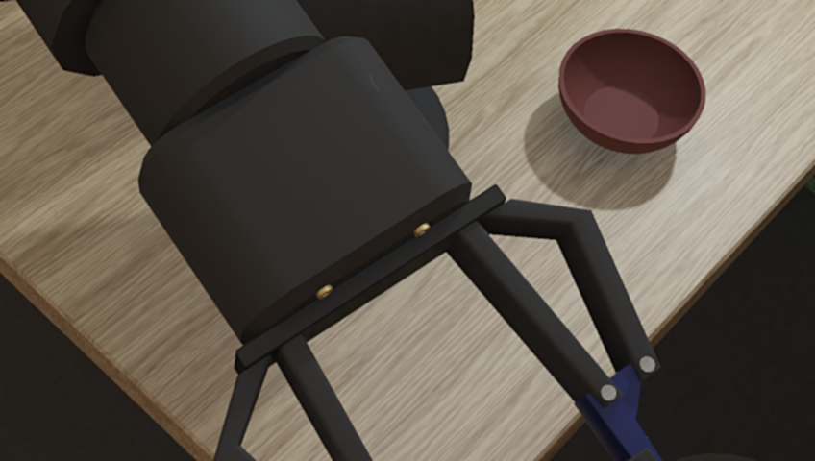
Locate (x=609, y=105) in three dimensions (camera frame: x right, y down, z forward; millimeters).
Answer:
(124, -77, 765)

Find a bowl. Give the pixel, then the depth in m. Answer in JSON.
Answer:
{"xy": [630, 90], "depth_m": 0.773}

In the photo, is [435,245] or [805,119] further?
[805,119]

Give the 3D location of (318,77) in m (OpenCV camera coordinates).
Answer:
(-0.026, -0.045, 0.364)

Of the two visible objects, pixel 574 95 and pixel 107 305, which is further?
pixel 574 95

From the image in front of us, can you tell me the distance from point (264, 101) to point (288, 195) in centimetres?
2.9

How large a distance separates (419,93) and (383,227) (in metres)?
0.374

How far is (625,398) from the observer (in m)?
0.364

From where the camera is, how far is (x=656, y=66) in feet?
2.517

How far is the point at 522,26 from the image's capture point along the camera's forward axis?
80.1 cm

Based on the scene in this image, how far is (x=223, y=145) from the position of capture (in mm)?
353

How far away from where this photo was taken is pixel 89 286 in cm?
67.3

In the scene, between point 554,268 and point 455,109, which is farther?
point 455,109

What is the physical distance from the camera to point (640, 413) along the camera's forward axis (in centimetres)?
154.4

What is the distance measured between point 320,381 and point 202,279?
1.83 inches

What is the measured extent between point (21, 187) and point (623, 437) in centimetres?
45.2

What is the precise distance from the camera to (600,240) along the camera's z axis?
0.376 metres

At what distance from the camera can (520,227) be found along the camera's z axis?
0.380 m
